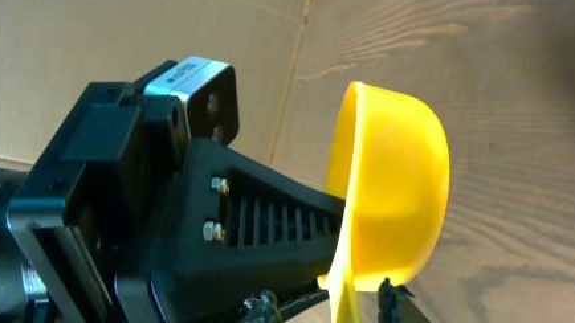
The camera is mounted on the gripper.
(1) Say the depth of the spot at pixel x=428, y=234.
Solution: 122 millimetres.
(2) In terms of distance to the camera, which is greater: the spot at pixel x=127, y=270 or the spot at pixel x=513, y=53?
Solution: The spot at pixel x=513, y=53.
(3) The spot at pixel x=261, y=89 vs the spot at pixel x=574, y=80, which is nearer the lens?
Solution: The spot at pixel x=574, y=80.
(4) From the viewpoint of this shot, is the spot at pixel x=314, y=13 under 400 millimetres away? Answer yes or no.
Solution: No.
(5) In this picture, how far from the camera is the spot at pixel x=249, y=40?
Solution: 847 millimetres.
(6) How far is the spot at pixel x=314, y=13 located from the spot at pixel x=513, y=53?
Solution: 562 millimetres.
